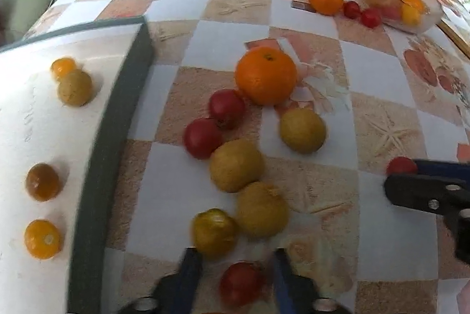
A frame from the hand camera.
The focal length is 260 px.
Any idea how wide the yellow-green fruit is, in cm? 2.3 cm
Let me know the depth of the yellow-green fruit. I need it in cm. 11.5 cm
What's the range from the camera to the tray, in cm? 13.3 cm
